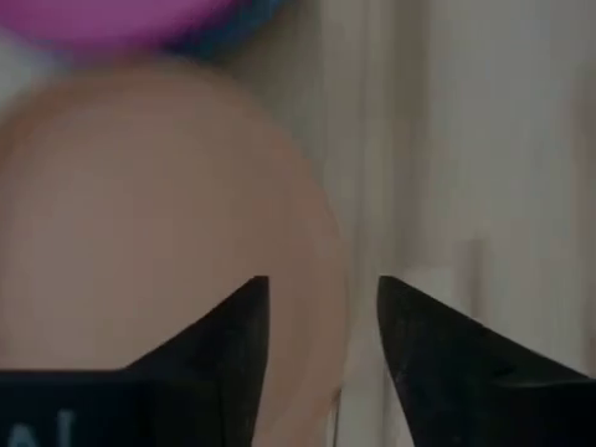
**Are the camera and the surface at (175, 365) separated by more than 100 millimeters? (Y/N)**
N

**How much is the distance from the surface at (175, 365) to the surface at (461, 266)? Use a full sentence.**
The distance of the surface at (175, 365) from the surface at (461, 266) is about 286 millimeters.

**Looking at this photo, what's the depth of the surface at (507, 92)? Use a full sentence.**
The surface at (507, 92) has a depth from the camera of 306 millimeters.

**In the actual world, the surface at (507, 92) is how far from the surface at (586, 255)? Use a full sentence.**
The vector from the surface at (507, 92) to the surface at (586, 255) has a length of 135 millimeters.

**How far away from the viewer does the surface at (369, 143) sit? Use a full sentence.**
The picture puts the surface at (369, 143) at a depth of 319 millimeters.

**Depth reading at the surface at (494, 82)? Use a full sentence.**
In this image, the depth of the surface at (494, 82) is roughly 307 millimeters.

**Depth-wise, which is further back, the surface at (586, 255) or the surface at (52, 235)? Use a full sentence.**
Ranking the surface at (586, 255) and the surface at (52, 235) by depth, the farther comes out as the surface at (586, 255).

**Estimate how far the surface at (369, 143) lies from the surface at (494, 82) in the physical scene. Use a full sentence.**
The 3D distance between the surface at (494, 82) and the surface at (369, 143) comes to 104 millimeters.

